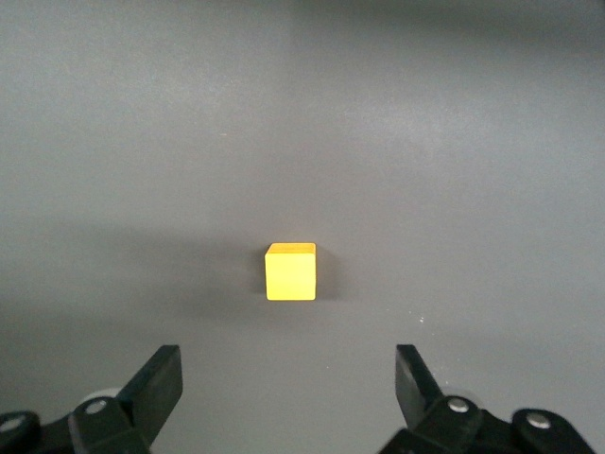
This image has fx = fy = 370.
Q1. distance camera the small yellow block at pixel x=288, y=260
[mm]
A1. 368

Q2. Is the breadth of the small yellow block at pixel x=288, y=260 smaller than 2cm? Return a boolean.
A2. False

